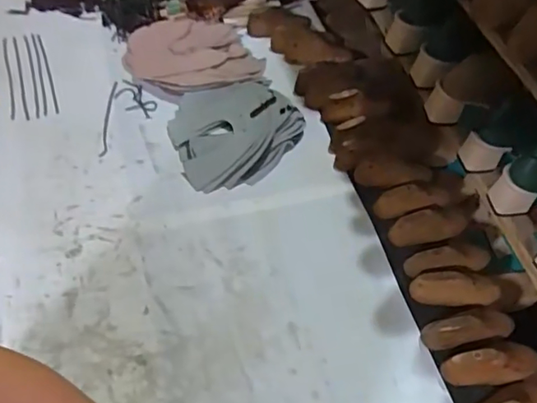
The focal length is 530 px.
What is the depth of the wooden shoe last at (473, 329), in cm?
73.8
